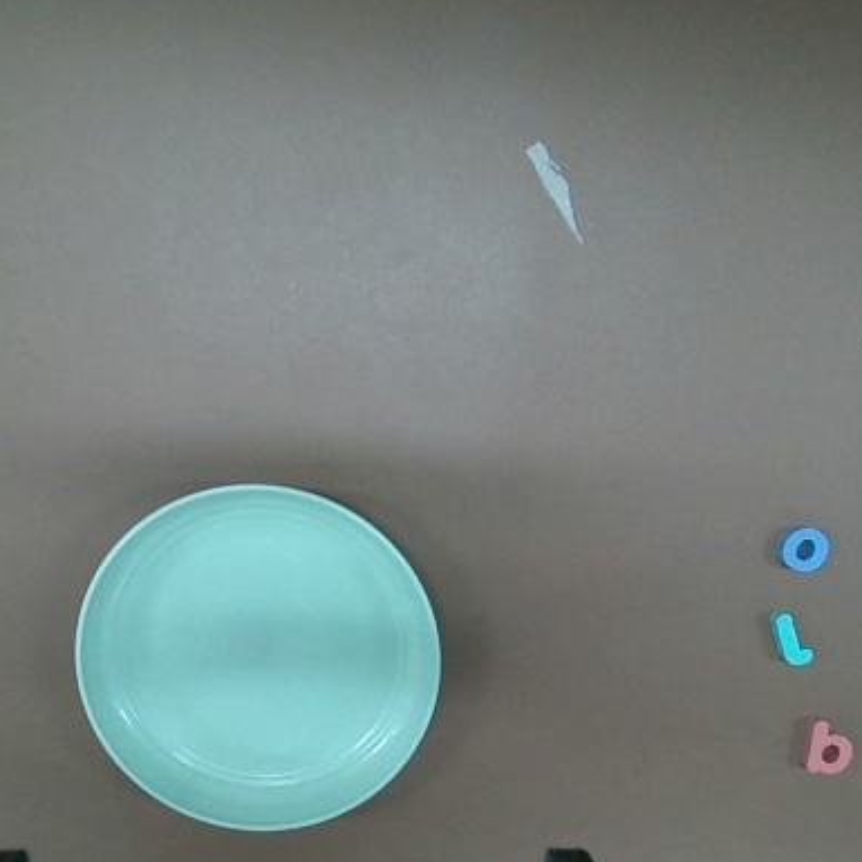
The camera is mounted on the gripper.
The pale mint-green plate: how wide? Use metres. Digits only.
0.199
